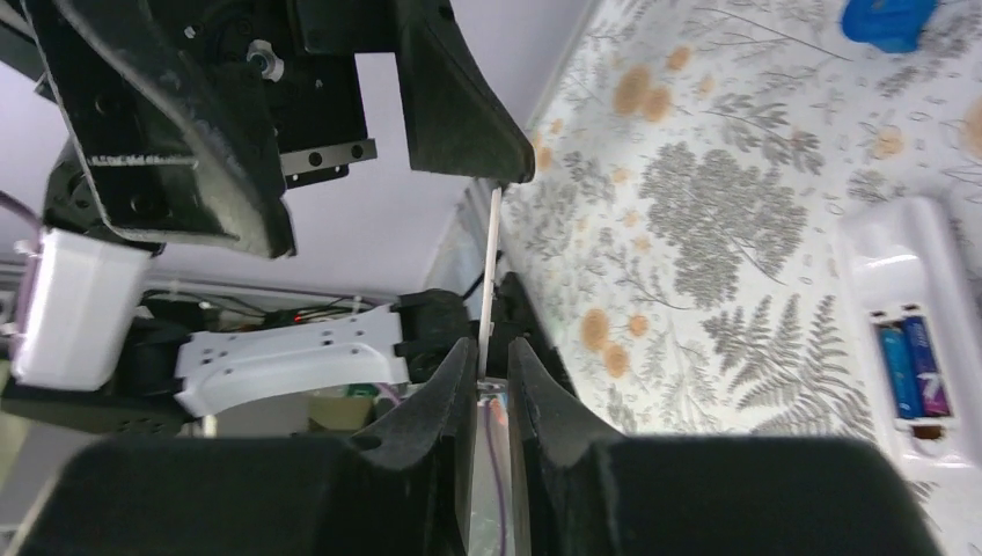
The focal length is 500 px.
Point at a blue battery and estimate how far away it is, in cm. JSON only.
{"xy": [898, 361], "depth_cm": 23.4}
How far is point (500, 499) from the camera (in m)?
0.56
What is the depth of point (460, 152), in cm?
19.2
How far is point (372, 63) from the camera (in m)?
0.59
